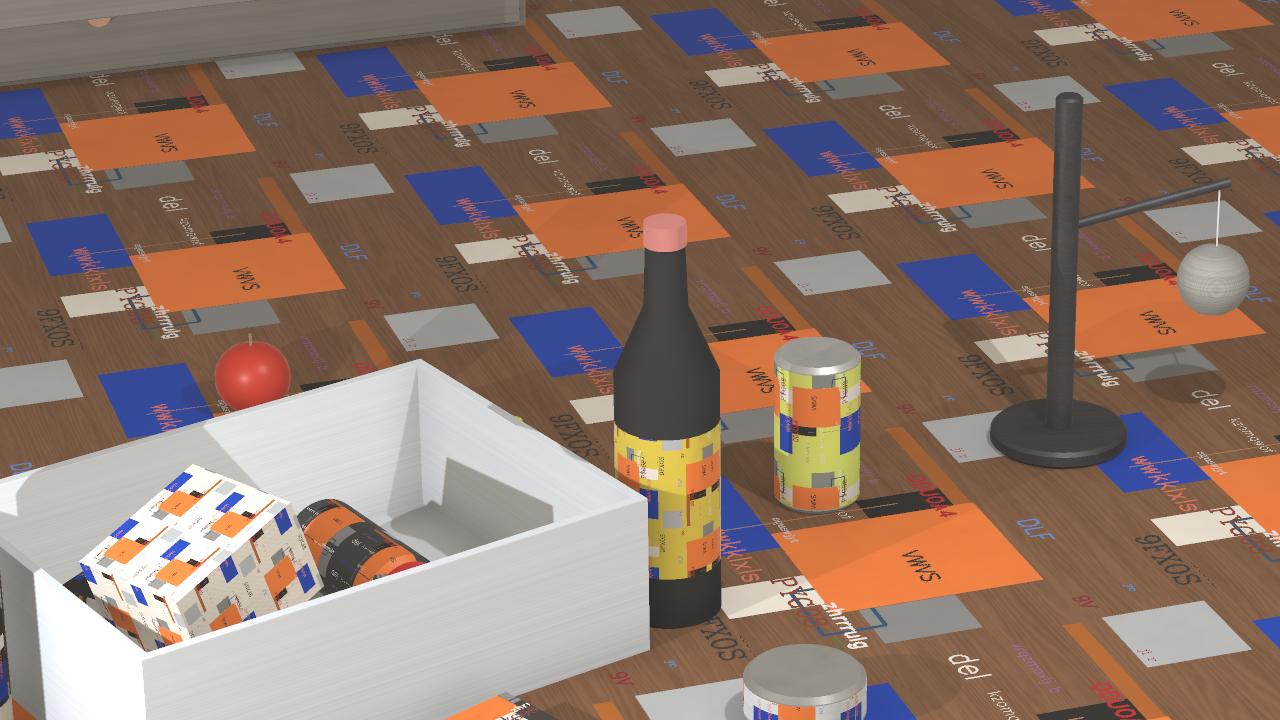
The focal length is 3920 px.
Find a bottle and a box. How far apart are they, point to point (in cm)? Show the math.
Bottle: pixel (672, 434), depth: about 276.0 cm
Box: pixel (200, 561), depth: about 260.2 cm
Offset in the image plane: about 32.5 cm
Depth offset = 276.0 - 260.2 = 15.8 cm
Straight-line distance = sqrt(offset in the image plane^2 + depth offset^2) = sqrt(32.5^2 + 15.8^2) = 36.1 cm
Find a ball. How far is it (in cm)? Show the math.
Pixel: (1213, 279)
Opposite edges: (1177, 279), (1249, 279)
Span in the image = 1249 - 1177 = 72 px
Physical span: about 5.5 cm
Distance from the camera = focal length * physical span / span in the image = 3920 * 5.5 / 72 = 299.4 cm
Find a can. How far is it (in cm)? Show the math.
Pixel: (804, 685)
Opposite edges: (743, 682), (866, 682)
Span in the image = 866 - 743 = 123 px
Physical span: about 8.4 cm
Distance from the camera = focal length * physical span / span in the image = 3920 * 8.4 / 123 = 267.7 cm
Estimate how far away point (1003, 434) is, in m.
3.082
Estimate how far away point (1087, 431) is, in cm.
308.5
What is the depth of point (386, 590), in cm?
263.7
